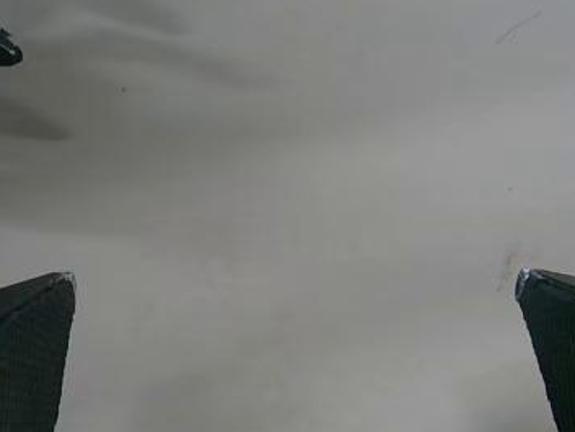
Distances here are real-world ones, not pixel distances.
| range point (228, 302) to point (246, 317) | 0.3 in. |
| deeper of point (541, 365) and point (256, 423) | Point (256, 423). |
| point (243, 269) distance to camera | 7.4 in. |
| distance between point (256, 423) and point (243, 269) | 2.1 in. |
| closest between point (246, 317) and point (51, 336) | Point (51, 336). |
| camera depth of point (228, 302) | 7.0 in. |
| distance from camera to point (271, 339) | 6.6 in. |
